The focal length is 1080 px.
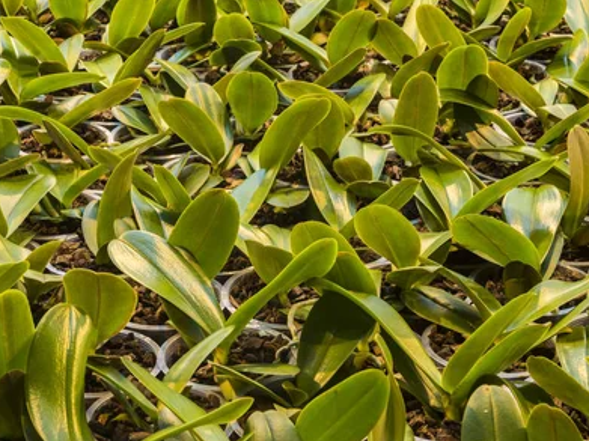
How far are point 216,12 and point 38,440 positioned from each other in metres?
0.71

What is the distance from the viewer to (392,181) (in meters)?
1.10

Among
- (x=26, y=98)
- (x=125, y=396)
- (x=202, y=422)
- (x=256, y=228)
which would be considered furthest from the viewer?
(x=26, y=98)

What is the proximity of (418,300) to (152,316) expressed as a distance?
0.74 ft

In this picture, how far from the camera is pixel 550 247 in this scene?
37.4 inches

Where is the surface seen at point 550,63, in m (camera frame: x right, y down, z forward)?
(0.30, -0.19, 1.29)

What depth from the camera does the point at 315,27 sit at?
1.38m

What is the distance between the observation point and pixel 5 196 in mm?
1002

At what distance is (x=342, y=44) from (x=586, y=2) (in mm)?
340

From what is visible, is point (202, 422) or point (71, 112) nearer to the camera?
point (202, 422)

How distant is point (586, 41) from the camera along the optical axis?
1306 millimetres

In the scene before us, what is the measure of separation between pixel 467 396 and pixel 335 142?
36 cm

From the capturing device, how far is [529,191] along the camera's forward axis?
1007 millimetres

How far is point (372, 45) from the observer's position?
1282mm

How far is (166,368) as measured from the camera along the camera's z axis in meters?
0.85

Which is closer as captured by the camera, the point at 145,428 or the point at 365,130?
the point at 145,428

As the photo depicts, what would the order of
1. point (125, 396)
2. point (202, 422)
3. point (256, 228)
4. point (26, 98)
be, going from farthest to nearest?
point (26, 98) > point (256, 228) > point (125, 396) > point (202, 422)

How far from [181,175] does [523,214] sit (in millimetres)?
334

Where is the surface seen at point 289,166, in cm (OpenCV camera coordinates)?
(0, -6, 112)

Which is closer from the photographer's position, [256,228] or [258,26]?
[256,228]

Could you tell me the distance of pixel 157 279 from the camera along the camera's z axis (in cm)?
84

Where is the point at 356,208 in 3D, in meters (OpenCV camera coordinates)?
(0.06, -0.01, 1.02)

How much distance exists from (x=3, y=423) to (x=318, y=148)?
0.44 meters
